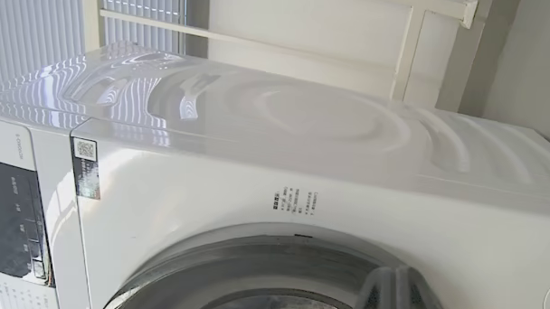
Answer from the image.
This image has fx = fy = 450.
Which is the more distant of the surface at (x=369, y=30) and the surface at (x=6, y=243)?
The surface at (x=369, y=30)
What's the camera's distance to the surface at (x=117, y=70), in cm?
Roughly 65.6 centimetres
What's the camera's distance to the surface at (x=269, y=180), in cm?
Roughly 47.1 centimetres
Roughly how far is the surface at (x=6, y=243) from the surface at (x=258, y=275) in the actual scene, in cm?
Roughly 28.8 centimetres
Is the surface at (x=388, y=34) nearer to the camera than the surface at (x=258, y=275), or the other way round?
The surface at (x=258, y=275)
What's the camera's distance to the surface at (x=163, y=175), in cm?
Roughly 48.2 centimetres
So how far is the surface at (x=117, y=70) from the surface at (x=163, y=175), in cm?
Roughly 23.5 centimetres
